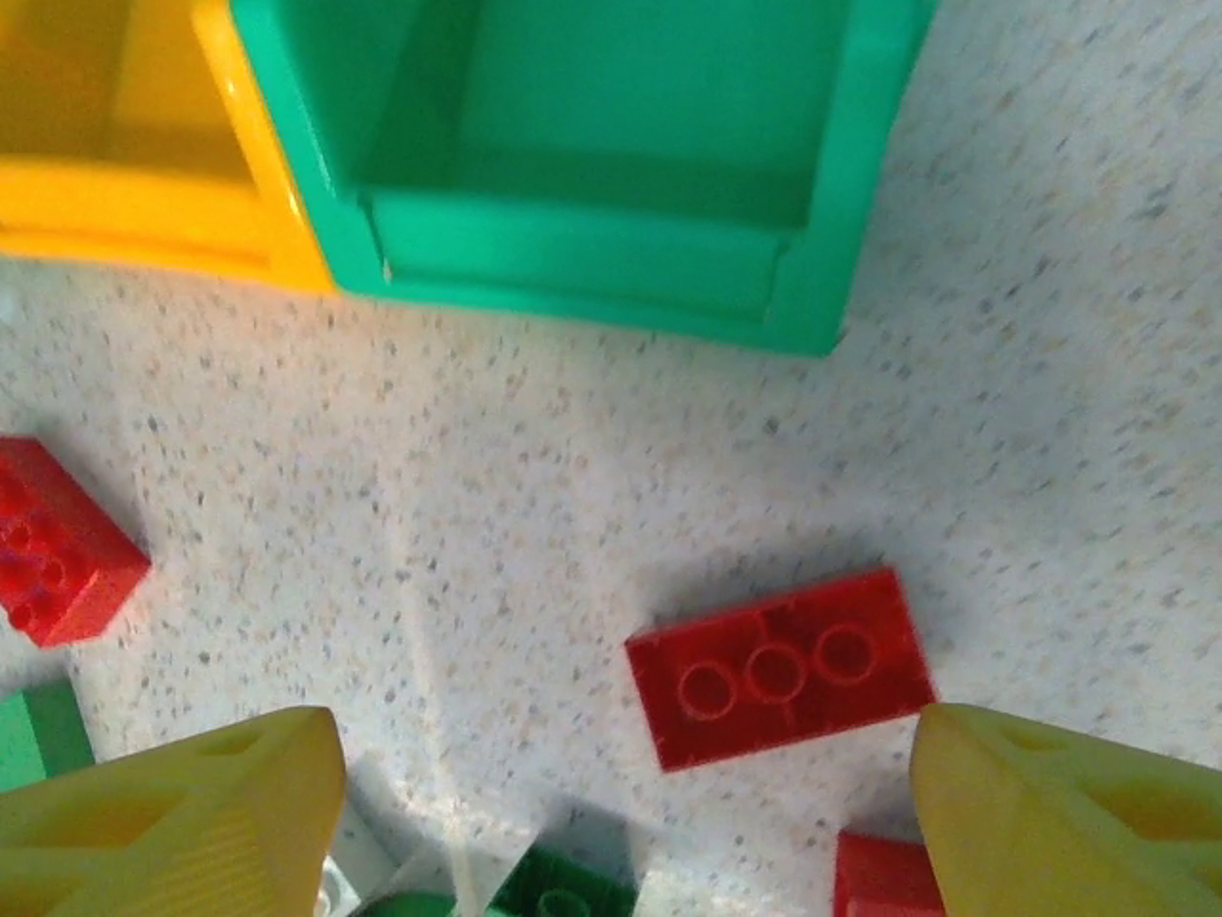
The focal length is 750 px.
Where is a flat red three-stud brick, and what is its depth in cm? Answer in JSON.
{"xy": [778, 663], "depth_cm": 17.0}
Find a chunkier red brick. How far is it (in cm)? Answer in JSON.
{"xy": [58, 545], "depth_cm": 21.5}
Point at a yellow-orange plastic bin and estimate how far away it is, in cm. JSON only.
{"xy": [134, 211], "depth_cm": 19.0}
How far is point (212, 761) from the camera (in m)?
0.075
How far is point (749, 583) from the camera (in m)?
0.192
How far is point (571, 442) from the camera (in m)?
0.203
